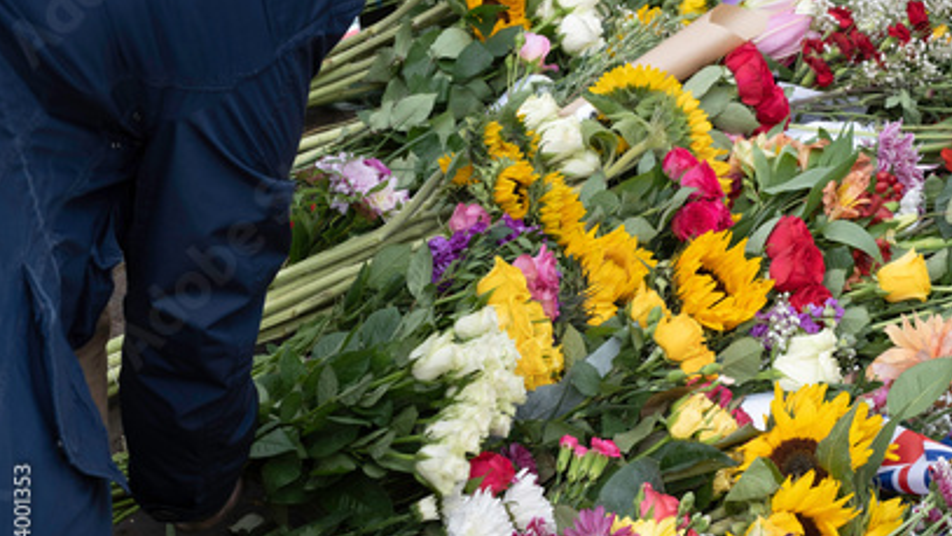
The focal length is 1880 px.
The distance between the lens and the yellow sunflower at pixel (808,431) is 5 feet.
